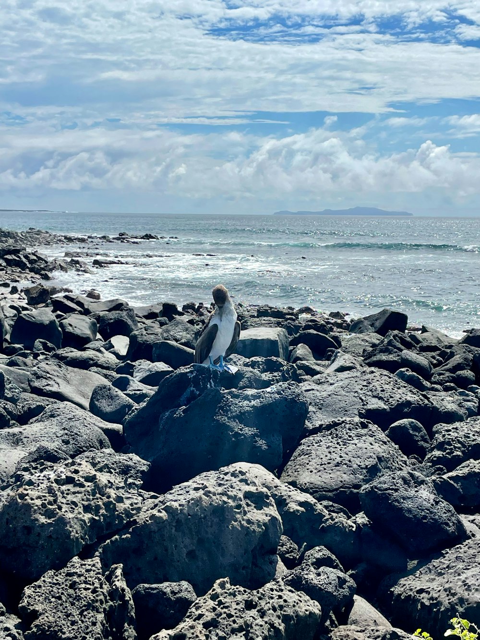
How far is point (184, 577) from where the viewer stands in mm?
4062

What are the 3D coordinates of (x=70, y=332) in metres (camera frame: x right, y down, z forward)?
(-3.34, 0.25, 12.51)

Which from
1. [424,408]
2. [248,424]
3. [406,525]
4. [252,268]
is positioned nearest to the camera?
[406,525]

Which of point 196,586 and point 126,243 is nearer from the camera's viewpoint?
point 196,586

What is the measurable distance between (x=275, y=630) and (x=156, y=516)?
1131 millimetres

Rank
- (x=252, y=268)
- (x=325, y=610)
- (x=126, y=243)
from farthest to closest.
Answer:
1. (x=126, y=243)
2. (x=252, y=268)
3. (x=325, y=610)

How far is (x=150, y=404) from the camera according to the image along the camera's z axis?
642cm

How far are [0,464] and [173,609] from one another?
210 cm

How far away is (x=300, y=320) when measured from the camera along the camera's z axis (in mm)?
18609

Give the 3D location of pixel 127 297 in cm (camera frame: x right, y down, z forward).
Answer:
(-412, -81, 2319)

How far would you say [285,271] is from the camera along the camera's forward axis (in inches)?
1310

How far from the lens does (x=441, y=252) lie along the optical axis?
160 ft

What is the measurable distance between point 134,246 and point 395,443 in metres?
48.5

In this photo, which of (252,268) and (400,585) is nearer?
(400,585)

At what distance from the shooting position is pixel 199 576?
4.09 m

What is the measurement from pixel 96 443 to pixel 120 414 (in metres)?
1.06

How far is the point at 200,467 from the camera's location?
5.53 meters

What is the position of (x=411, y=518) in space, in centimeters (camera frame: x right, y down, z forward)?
(126, 146, 467)

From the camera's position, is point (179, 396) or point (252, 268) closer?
point (179, 396)

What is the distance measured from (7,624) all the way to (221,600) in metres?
1.14

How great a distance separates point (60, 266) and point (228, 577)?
93.4ft

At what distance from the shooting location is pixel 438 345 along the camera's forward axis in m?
13.5

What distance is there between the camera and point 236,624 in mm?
3373
